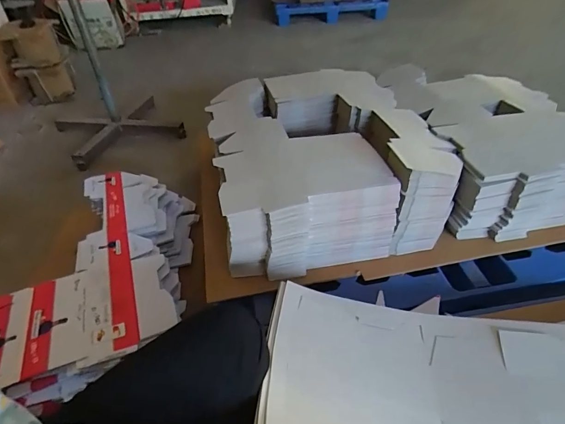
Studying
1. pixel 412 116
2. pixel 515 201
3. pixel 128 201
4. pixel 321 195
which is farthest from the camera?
pixel 128 201

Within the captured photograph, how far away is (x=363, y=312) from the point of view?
26.79 inches

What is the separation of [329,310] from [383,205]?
10.72 inches

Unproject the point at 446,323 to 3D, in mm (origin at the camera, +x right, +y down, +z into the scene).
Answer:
(295, 201, 671)

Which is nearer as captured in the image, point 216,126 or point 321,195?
point 321,195

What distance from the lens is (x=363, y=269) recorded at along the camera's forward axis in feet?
2.850

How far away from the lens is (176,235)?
110.8 cm

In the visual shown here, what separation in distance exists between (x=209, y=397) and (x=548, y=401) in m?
0.506

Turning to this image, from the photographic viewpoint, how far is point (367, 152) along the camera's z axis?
88.3cm

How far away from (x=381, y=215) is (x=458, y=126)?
33.3 centimetres

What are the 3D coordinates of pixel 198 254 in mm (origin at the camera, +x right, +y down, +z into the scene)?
(-252, 129, 1120)

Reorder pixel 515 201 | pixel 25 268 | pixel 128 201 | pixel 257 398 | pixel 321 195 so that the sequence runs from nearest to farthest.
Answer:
pixel 257 398, pixel 321 195, pixel 515 201, pixel 128 201, pixel 25 268

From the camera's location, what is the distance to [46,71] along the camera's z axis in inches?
90.12

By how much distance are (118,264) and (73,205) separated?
1.348 metres

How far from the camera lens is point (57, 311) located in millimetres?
797

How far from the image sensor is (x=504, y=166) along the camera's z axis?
33.22 inches

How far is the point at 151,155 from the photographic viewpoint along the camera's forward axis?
5.548 feet

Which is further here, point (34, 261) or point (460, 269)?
point (34, 261)

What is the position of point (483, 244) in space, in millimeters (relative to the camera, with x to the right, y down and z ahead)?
(487, 79, 899)

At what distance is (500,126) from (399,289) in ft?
1.602

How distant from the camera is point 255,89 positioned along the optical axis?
122.2 centimetres

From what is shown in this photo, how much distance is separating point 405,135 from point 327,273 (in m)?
0.373

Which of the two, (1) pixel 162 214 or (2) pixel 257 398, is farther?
(1) pixel 162 214
